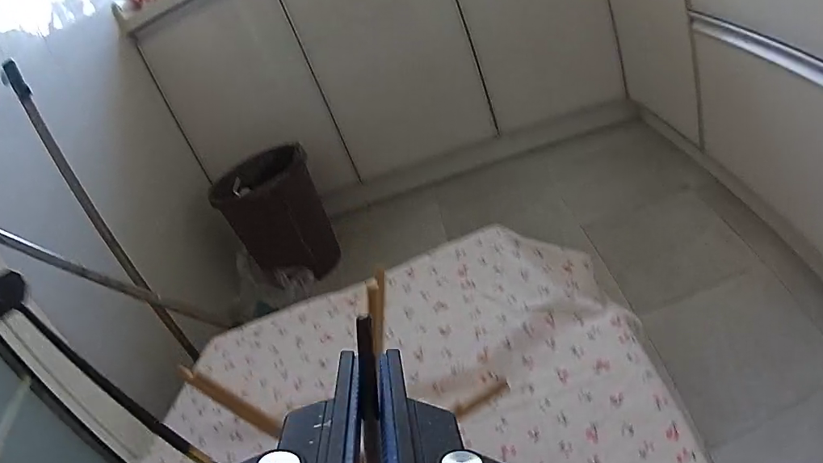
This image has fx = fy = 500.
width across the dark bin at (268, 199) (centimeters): 22.2
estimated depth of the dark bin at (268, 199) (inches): 42.9
